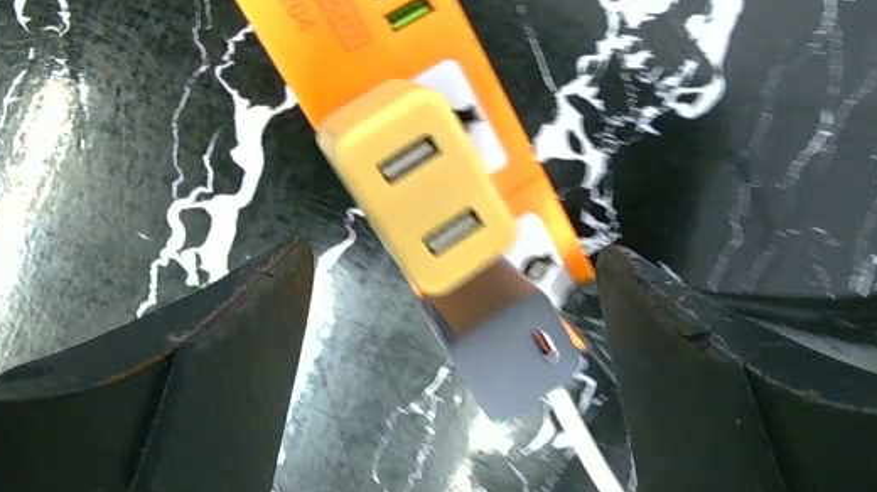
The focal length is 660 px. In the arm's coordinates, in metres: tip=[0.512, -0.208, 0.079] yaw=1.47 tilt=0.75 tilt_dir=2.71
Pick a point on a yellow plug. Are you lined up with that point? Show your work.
Yellow plug: pixel (425, 191)
Where the gripper would land if it went straight down: (456, 264)
Gap right in the picture ≈ -0.010 m
Gap up in the picture ≈ 0.019 m
Picture right, in the arm's axes = (cos(yaw), sin(yaw)) = (cos(1.47), sin(1.47)) = (0.101, 0.995)
Picture up, in the arm's axes = (-sin(yaw), cos(yaw)) = (-0.995, 0.101)
Move = gap right × picture right + gap up × picture up = -0.010 × (0.101, 0.995) + 0.019 × (-0.995, 0.101) = (-0.020, -0.008) m
Target = tip + move = (0.512, -0.208) + (-0.020, -0.008) = (0.492, -0.216) m
Distance to move = √((-0.020)² + (-0.008)²) = 0.022 m
Lined up (within 0.02 m)? 0.022 ≥ 0.02, so no
